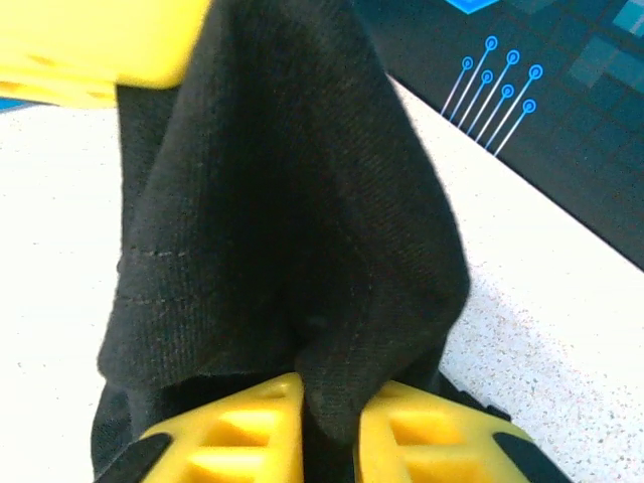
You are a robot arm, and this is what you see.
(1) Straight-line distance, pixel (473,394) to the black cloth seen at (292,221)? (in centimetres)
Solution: 35.4 cm
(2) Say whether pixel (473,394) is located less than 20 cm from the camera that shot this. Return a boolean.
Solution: False
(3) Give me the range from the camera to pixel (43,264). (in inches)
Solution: 14.3 in
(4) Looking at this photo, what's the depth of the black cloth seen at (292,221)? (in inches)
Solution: 3.0 in
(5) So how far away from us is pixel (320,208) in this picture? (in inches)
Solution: 2.8 in
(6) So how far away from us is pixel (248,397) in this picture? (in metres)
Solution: 0.076 m
